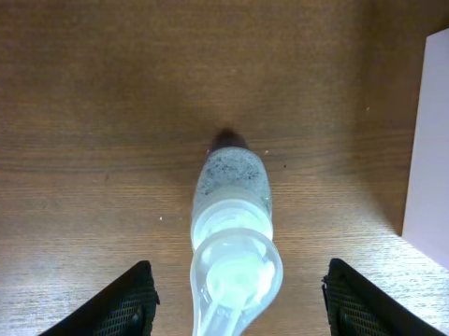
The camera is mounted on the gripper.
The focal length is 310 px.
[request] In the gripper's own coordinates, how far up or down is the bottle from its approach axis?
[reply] Down 7 millimeters.
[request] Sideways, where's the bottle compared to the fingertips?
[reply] Left 5 millimeters.
